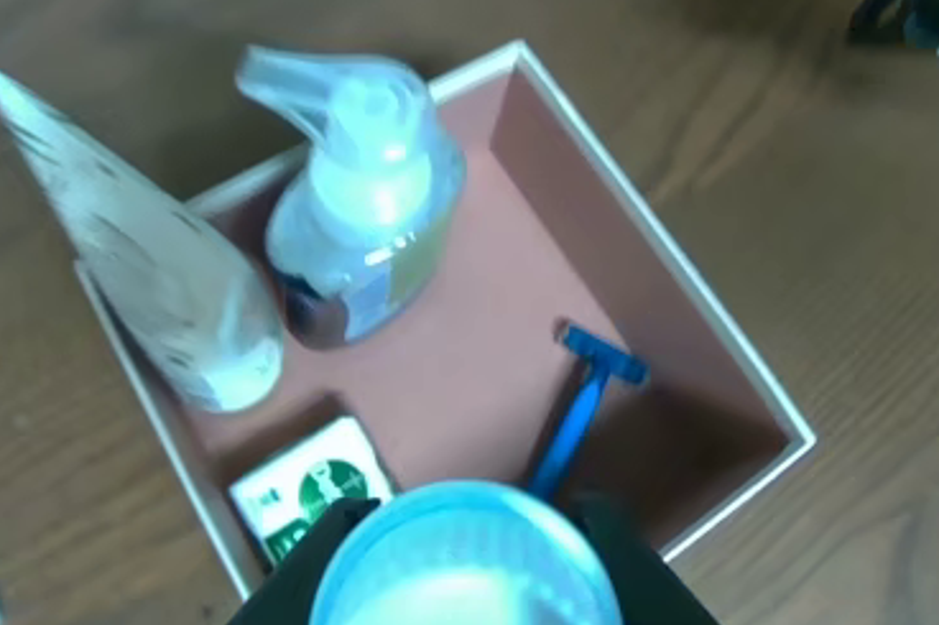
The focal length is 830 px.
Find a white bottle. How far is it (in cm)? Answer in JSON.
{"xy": [363, 207], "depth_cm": 26.9}
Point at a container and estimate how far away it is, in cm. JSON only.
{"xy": [562, 253], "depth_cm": 40.2}
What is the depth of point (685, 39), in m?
0.460
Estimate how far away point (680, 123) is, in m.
0.440
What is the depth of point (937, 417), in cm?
39.7
